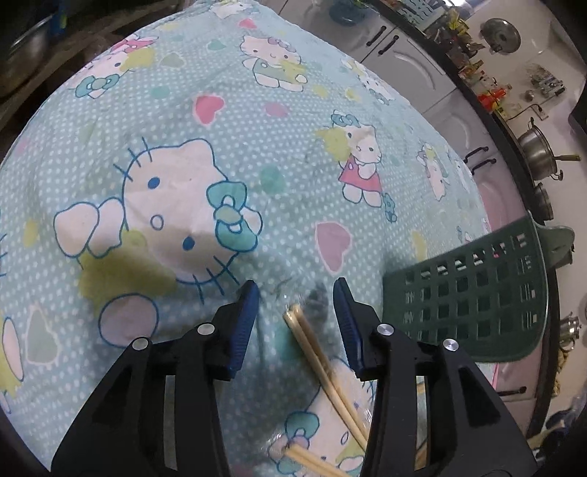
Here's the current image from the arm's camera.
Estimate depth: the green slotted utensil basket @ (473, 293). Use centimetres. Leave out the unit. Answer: 9.4
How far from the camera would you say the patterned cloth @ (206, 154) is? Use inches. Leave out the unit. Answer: 4.9
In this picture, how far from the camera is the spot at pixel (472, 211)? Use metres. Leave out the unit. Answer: 0.347
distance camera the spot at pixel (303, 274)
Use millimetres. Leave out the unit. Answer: 130
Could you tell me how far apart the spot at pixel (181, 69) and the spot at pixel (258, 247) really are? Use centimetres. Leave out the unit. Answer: 16.5
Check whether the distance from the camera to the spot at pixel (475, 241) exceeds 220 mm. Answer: No
